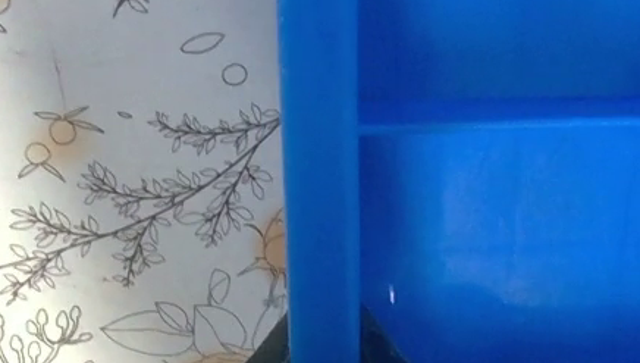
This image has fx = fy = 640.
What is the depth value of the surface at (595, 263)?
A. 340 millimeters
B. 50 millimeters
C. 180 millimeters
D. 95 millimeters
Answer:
C
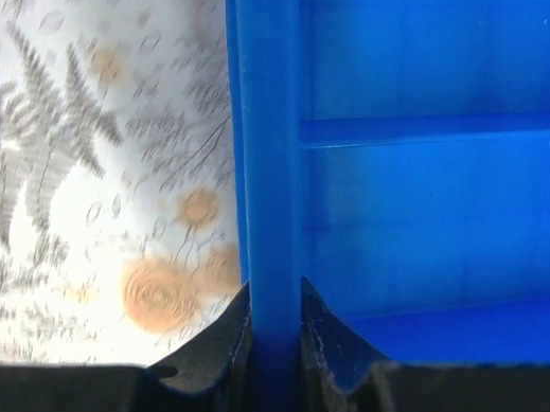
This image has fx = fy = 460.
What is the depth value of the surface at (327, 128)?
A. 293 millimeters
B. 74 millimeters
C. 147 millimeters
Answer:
C
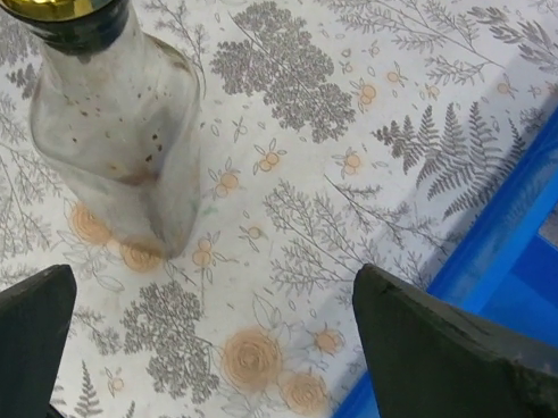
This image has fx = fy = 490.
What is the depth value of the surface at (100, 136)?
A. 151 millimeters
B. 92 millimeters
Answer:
A
